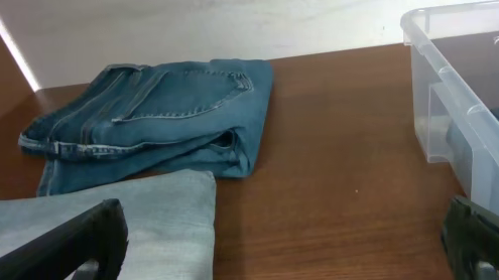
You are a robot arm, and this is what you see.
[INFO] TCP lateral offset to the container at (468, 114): Right 11 cm.
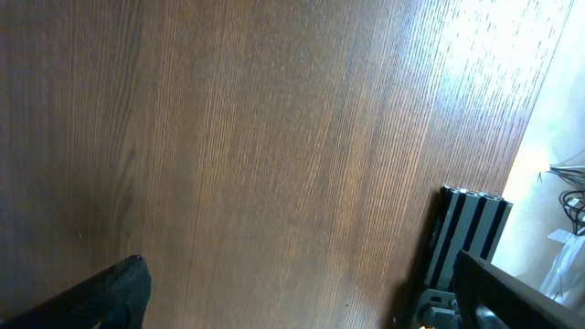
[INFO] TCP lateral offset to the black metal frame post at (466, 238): Right 18 cm.
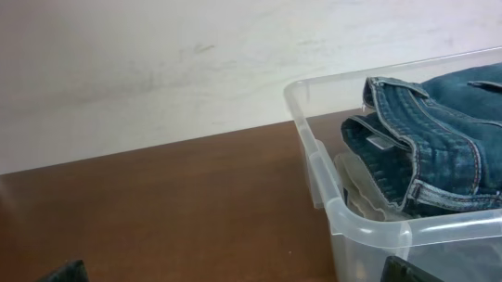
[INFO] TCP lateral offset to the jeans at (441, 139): Right 14 cm.
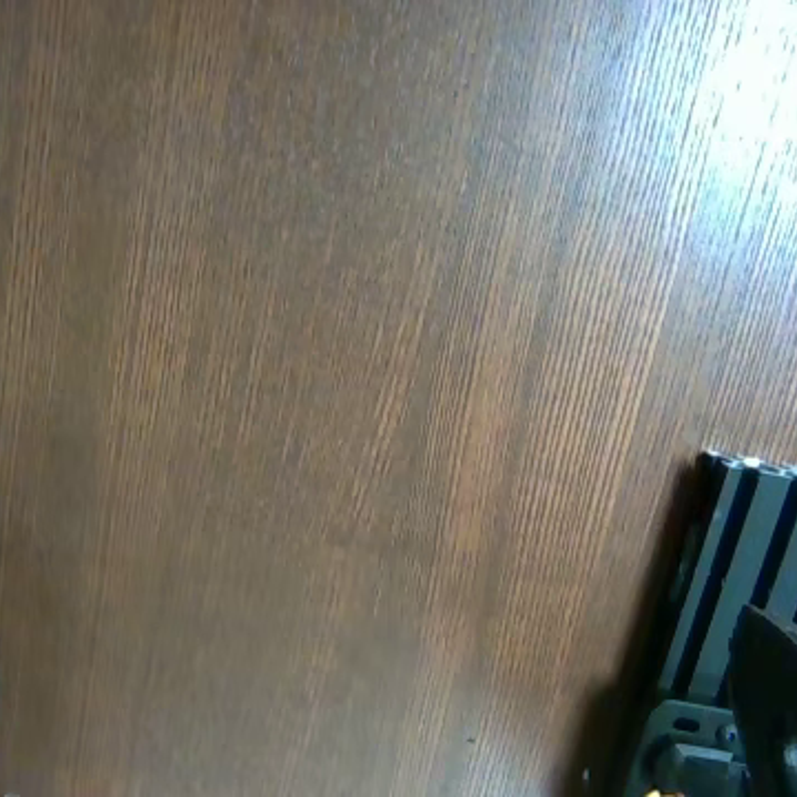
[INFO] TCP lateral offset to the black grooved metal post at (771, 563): Right 18 cm.
